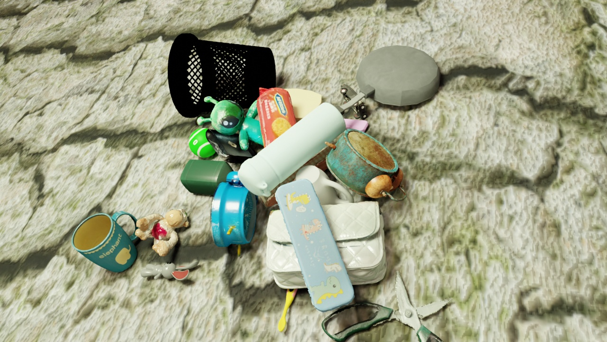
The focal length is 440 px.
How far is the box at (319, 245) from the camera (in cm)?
66.0
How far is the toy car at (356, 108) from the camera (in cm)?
93.4
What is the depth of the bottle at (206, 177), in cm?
89.3
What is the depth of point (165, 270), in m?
0.788
